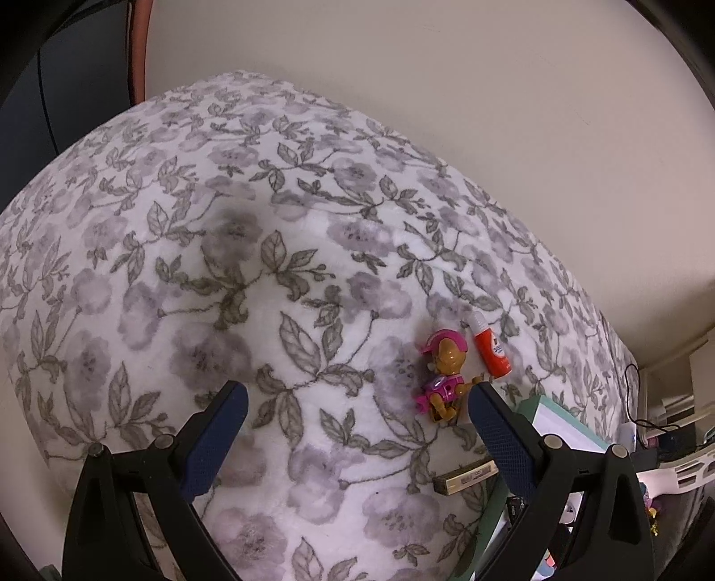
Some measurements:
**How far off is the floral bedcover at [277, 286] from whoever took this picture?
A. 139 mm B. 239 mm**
B

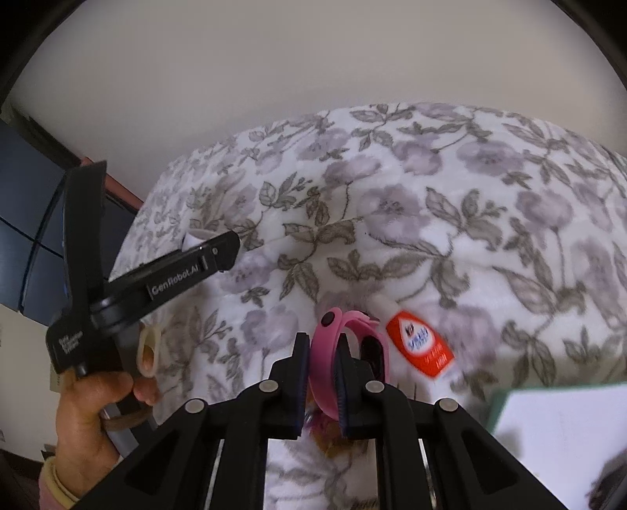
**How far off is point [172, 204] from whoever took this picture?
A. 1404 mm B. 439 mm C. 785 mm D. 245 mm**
B

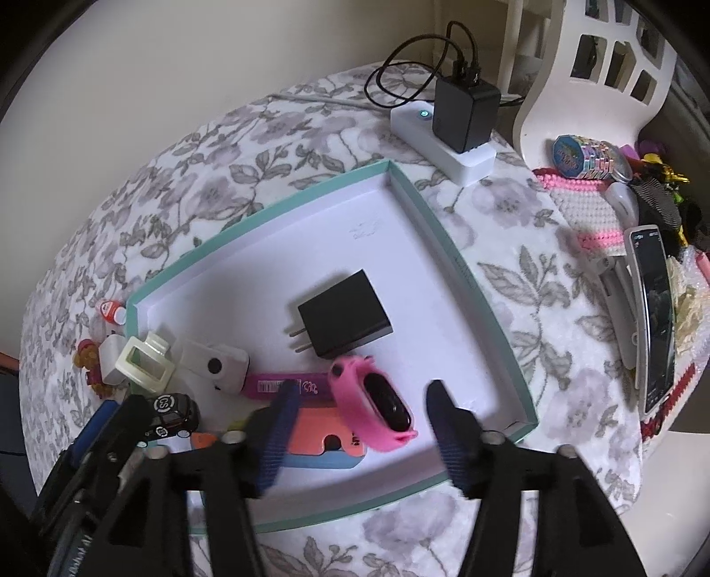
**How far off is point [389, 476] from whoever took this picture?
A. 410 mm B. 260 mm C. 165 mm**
C

